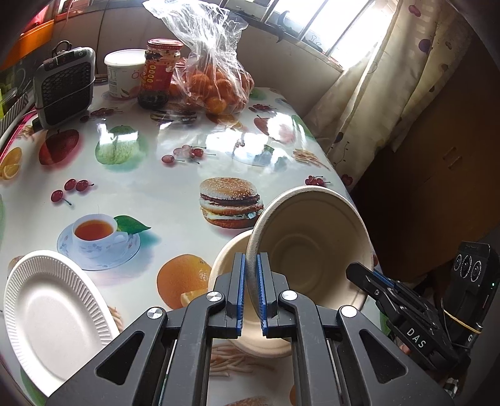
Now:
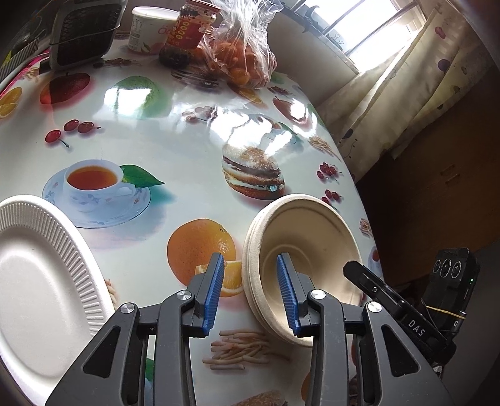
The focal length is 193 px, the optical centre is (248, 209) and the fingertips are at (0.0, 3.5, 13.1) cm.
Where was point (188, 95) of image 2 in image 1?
[167, 137]
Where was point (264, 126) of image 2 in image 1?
[247, 150]
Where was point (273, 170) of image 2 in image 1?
[252, 197]
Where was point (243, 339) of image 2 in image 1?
[227, 352]
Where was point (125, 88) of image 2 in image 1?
[110, 142]
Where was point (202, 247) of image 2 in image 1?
[185, 278]
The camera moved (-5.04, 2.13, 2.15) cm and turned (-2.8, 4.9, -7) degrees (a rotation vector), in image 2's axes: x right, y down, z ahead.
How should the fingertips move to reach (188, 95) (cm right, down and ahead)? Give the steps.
Match in image 1: (167, 137)
Lens distortion: large, but it mostly cancels out here
With the camera's turn undone = (167, 137) rotated by (2.8, -4.9, 7) degrees = (156, 112)
Parallax in x = 156 - 188 = -32 px
Pixels from centre = 156 - 248 = -92 px
Depth = (focal length · move right - pixels from centre · move ahead) / parallax = (193 · (-5.04) - (-92) · 2.15) / (-32) = (-972.72 - (-197.8)) / (-32) = -774.92 / (-32) = 24.2 cm
Right of the camera ≈ -9.0 cm
Down from the camera ≈ -17.1 cm
From the fingertips = (right, down, depth) - fingertips = (-9.0, -17.1, 24.2) - (0.0, 3.5, 13.1) = (-9.0, -20.6, 11.1) cm
Is that point where the fingertips would close? no
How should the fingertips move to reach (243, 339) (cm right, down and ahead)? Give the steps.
Match in image 1: (227, 352)
Lens distortion: too large to triangulate
Depth by eye ≈ 14.3 cm
Right of the camera ≈ -0.4 cm
Down from the camera ≈ 11.6 cm
From the fingertips = (right, down, depth) - fingertips = (-0.4, 11.6, 14.3) - (0.0, 3.5, 13.1) = (-0.4, 8.1, 1.2) cm
Is that point where the fingertips would close? no
